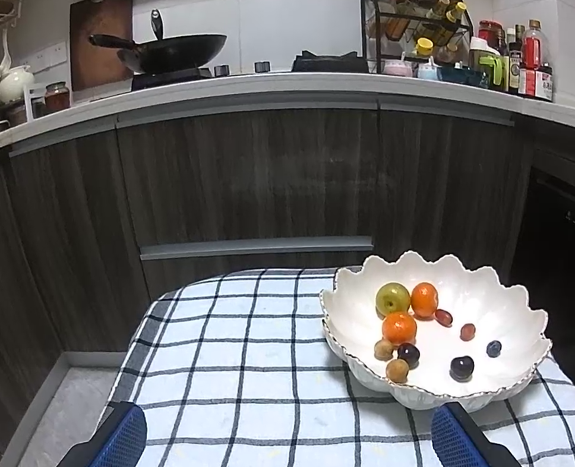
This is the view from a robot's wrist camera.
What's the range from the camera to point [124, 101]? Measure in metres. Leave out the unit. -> 0.711
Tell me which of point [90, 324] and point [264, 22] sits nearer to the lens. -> point [90, 324]
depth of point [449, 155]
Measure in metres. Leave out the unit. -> 0.791
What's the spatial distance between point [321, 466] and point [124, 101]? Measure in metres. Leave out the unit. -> 0.769
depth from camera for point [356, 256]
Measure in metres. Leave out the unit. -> 0.886
